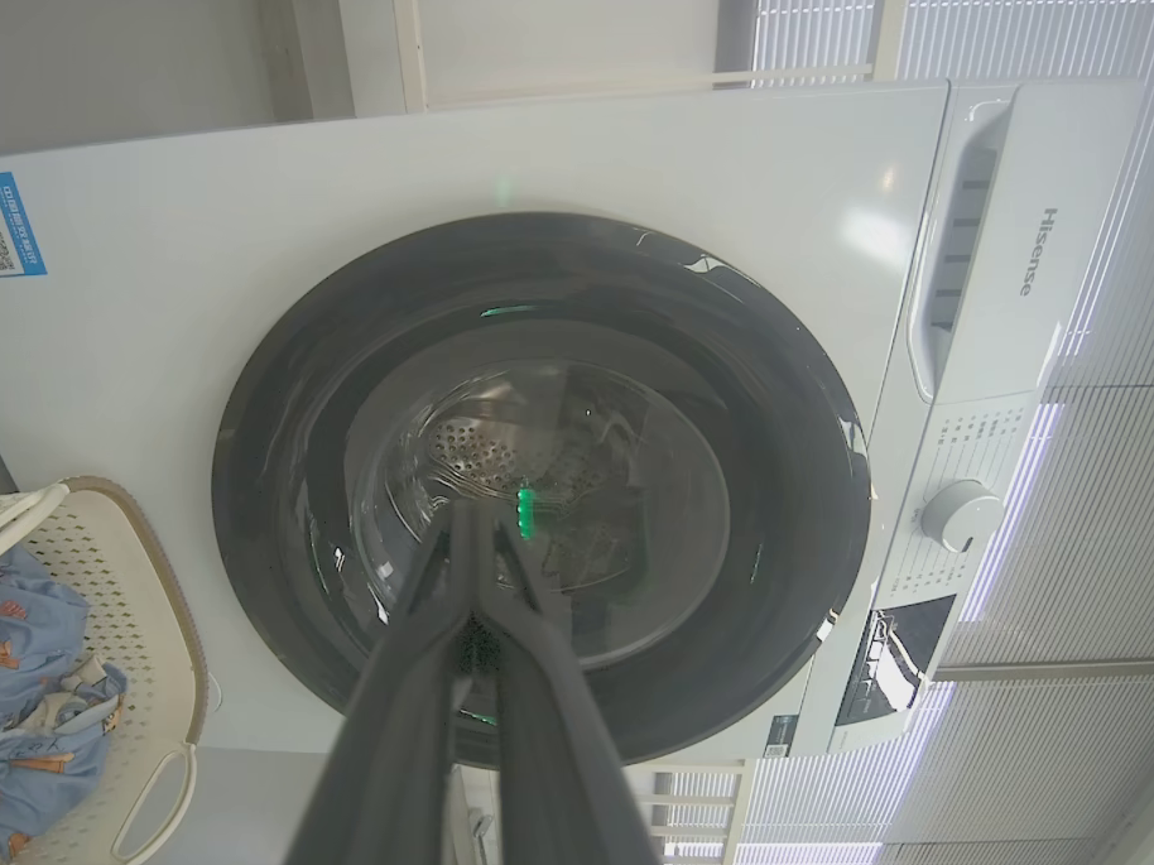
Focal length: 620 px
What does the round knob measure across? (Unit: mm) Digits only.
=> 49
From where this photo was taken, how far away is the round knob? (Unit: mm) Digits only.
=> 434
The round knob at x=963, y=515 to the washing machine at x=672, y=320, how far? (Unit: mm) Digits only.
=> 270
